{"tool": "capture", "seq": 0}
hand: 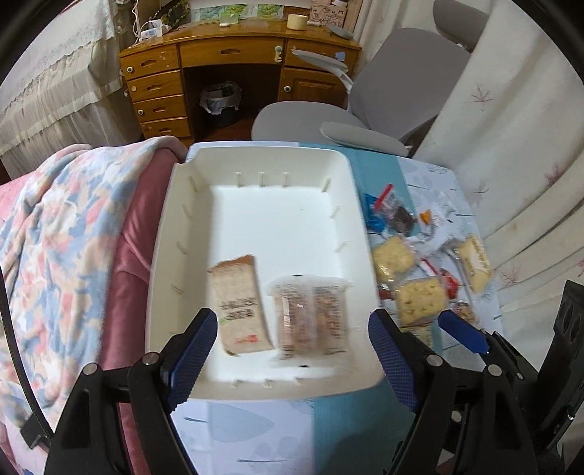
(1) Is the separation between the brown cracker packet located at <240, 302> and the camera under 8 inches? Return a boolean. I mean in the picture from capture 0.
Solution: false
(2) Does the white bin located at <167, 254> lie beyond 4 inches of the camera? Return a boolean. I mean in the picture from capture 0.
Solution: true
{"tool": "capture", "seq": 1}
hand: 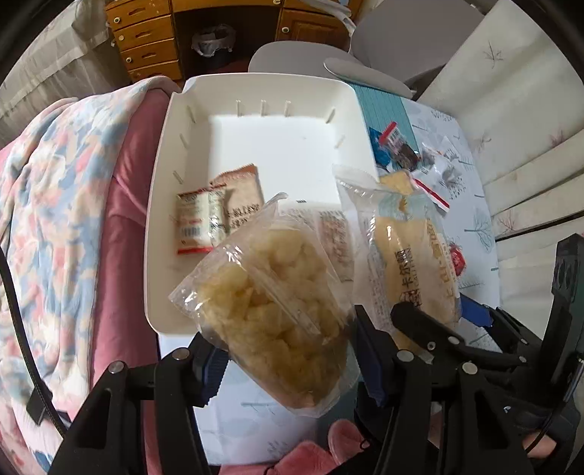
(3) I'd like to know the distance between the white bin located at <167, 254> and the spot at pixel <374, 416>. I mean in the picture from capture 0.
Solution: about 14.0 inches
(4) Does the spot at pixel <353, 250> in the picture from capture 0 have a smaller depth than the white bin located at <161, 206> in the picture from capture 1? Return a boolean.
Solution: false
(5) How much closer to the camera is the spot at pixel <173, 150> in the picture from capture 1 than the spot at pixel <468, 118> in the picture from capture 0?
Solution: 4.7 inches
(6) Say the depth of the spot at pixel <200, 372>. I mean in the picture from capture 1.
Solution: about 2.7 inches
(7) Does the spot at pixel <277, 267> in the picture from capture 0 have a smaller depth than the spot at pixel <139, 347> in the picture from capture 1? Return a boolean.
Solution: true
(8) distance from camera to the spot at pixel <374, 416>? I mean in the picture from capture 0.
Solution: about 9.6 inches
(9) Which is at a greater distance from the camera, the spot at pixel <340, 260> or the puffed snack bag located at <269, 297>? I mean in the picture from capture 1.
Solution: the spot at pixel <340, 260>
